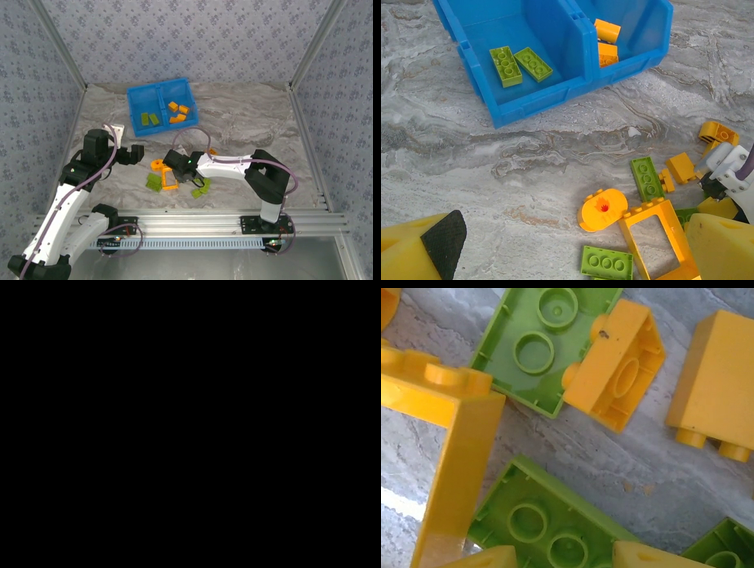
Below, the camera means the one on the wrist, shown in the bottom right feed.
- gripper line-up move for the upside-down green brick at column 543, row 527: 0.6 cm to the left and 0.4 cm up.
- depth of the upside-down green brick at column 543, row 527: 9.9 cm.
